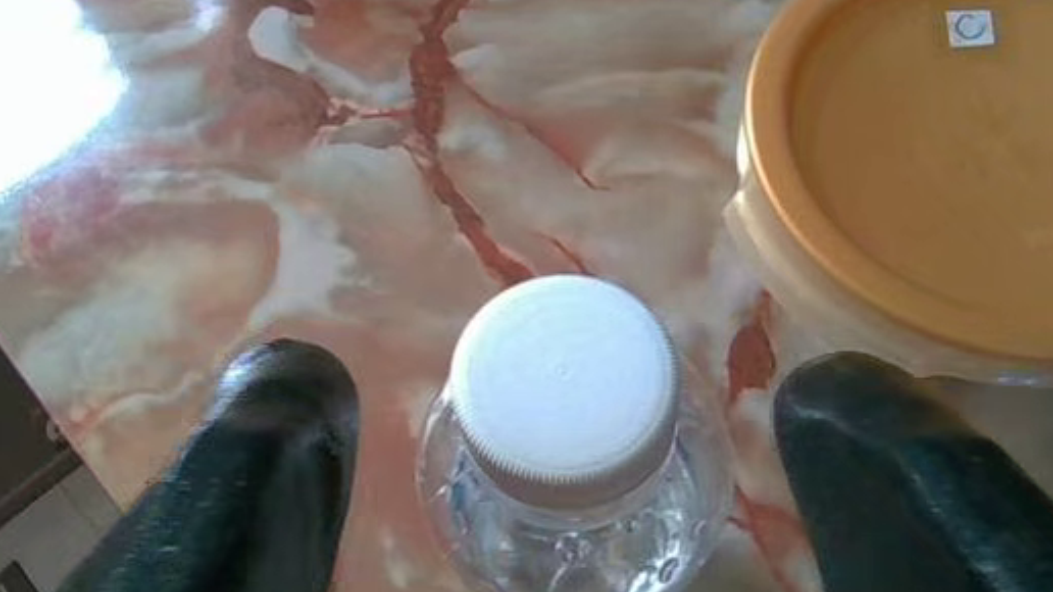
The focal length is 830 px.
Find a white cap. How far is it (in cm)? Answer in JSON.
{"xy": [564, 374], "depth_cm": 10.4}
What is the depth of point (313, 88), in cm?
29.8
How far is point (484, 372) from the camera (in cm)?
10.5
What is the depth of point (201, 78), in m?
0.305
